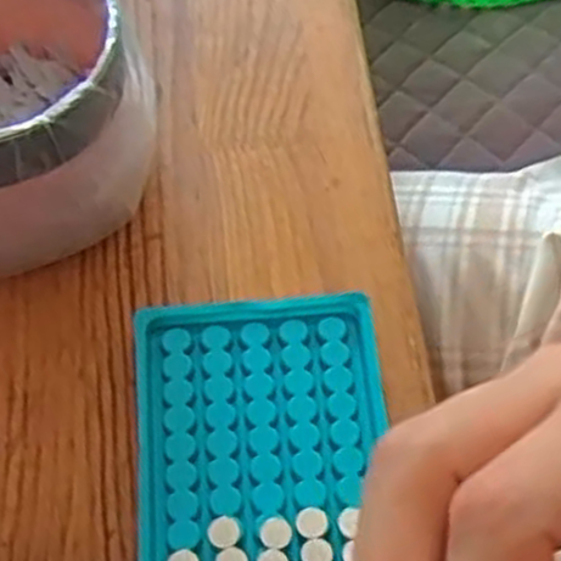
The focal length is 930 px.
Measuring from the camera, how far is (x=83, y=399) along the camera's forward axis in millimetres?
368

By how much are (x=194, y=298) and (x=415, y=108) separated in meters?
0.26

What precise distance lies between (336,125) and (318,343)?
0.401 feet

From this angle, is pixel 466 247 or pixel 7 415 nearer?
pixel 7 415

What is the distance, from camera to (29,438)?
35.8 centimetres

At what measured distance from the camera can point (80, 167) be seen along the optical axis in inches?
14.34

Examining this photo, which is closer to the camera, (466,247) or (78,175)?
(78,175)

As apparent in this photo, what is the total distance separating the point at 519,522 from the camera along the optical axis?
5.51 inches

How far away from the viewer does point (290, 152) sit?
0.44 meters

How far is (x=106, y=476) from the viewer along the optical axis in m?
0.35

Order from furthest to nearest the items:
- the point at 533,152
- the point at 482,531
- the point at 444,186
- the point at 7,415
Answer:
the point at 533,152 → the point at 444,186 → the point at 7,415 → the point at 482,531

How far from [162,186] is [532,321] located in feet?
0.58

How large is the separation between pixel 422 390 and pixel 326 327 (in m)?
0.05

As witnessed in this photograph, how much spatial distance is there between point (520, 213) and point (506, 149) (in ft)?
0.44

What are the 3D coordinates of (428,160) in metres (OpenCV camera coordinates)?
(0.092, -0.073, 0.577)

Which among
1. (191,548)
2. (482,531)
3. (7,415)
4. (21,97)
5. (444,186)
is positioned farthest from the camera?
(444,186)

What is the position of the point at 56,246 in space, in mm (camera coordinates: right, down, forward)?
(-92, -13, 387)

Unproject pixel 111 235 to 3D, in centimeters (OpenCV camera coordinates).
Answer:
(-7.3, -1.9, 40.5)

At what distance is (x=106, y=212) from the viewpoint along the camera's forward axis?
39.3 centimetres

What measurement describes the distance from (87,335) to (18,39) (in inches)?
5.59

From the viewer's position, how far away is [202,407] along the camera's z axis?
1.169 ft

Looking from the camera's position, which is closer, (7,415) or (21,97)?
(7,415)

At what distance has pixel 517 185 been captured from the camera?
1.521 feet
